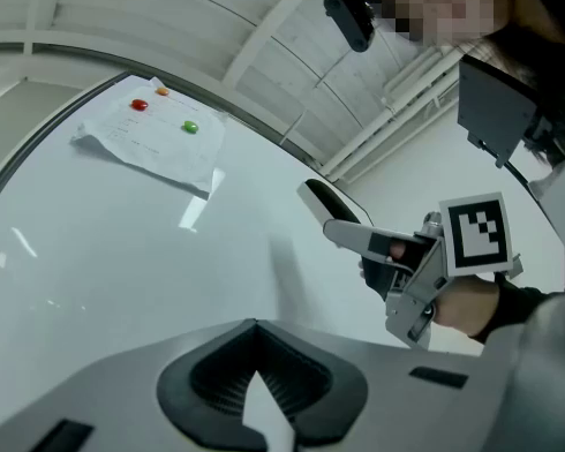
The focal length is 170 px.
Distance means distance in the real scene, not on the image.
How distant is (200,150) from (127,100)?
176 millimetres

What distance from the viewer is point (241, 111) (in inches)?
54.61

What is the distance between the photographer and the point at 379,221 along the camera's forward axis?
1707 millimetres

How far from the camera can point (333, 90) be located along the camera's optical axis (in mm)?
1444

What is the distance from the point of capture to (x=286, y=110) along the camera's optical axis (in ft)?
4.975

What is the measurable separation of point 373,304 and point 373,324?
2.31 inches

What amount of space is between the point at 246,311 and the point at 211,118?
0.412 m

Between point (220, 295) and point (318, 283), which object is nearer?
point (220, 295)

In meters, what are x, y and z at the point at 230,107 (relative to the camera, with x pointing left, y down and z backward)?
(0.423, -1.042, -1.323)

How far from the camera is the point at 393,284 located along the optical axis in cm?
20.3

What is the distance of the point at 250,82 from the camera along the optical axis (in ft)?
4.064

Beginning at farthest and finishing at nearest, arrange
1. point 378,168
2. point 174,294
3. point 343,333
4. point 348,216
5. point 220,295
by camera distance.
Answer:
point 378,168 → point 343,333 → point 348,216 → point 220,295 → point 174,294

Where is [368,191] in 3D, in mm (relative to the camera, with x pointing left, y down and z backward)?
(-950, -379, -1861)

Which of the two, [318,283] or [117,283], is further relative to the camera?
[318,283]

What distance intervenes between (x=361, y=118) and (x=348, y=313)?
2117mm

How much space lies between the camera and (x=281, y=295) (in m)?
0.220

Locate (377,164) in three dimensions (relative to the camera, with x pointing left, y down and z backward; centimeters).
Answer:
(-107.0, -69.1, -183.2)

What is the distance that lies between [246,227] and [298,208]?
6.81 inches

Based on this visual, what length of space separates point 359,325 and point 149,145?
483mm

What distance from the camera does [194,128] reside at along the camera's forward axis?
27.5cm

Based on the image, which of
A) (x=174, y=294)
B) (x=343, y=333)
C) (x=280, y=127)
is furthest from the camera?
(x=280, y=127)

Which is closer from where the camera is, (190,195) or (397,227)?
(190,195)

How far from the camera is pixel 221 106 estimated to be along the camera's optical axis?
4.066ft
